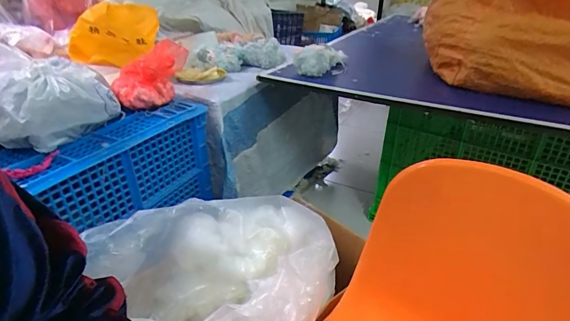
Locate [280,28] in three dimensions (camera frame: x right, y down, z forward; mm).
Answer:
(-23, -654, 1784)

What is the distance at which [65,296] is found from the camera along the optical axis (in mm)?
316

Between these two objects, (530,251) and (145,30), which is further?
(145,30)

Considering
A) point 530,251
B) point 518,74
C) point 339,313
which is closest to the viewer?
point 530,251

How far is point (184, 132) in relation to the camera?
766 millimetres

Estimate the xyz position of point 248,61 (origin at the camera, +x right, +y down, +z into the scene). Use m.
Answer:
(-0.102, -0.279, 1.011)

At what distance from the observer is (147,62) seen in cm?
74.8

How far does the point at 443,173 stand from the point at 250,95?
0.52 meters

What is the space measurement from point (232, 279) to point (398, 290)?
290mm

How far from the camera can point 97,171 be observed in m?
0.61

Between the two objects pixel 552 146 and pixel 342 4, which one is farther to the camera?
pixel 342 4

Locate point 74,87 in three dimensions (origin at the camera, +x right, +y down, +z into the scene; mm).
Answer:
(-358, -123, 610)

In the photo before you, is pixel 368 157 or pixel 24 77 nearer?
pixel 24 77

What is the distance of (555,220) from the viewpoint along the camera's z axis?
16.18 inches

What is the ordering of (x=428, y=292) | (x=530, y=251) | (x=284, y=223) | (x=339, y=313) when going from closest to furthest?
(x=530, y=251), (x=428, y=292), (x=339, y=313), (x=284, y=223)

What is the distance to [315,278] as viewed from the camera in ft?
1.79

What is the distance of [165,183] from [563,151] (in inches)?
37.33

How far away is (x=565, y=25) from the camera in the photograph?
0.71 metres

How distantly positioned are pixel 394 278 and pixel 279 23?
4.868ft

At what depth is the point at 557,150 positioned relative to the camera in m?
0.90

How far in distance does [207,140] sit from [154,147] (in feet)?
0.60

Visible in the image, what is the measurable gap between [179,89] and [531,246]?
757 mm

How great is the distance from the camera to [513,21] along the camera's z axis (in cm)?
80.6
